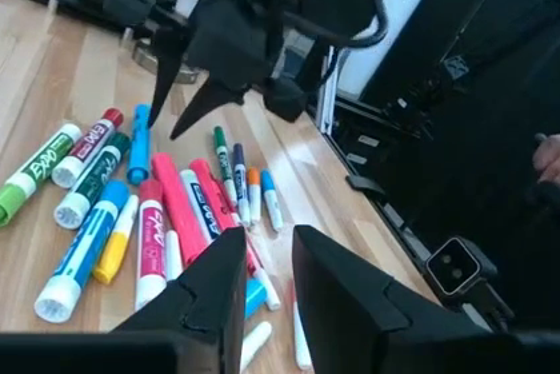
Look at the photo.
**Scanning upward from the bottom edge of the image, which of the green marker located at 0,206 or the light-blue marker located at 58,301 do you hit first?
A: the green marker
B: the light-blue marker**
B: the light-blue marker

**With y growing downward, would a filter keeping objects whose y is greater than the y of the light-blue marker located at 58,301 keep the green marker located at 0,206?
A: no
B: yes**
A: no

